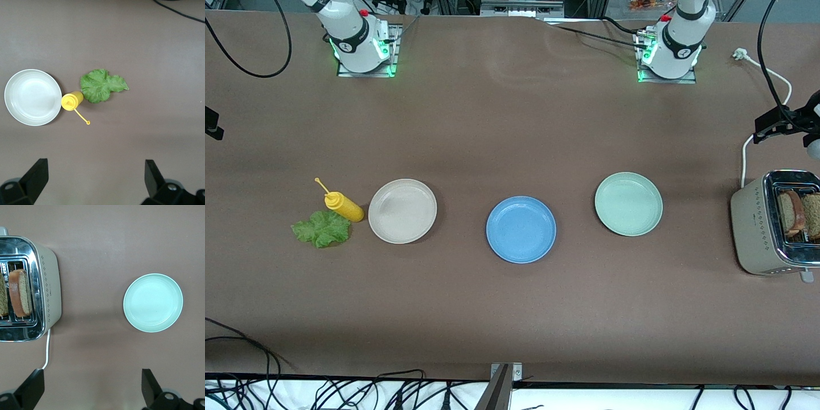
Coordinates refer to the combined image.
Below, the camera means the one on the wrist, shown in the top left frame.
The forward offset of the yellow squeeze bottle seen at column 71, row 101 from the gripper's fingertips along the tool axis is 11 inches.
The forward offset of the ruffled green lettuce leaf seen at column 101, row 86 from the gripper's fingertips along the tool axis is 17 inches.
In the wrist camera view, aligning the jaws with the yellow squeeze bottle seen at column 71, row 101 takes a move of 3 inches left and 1 inch up.
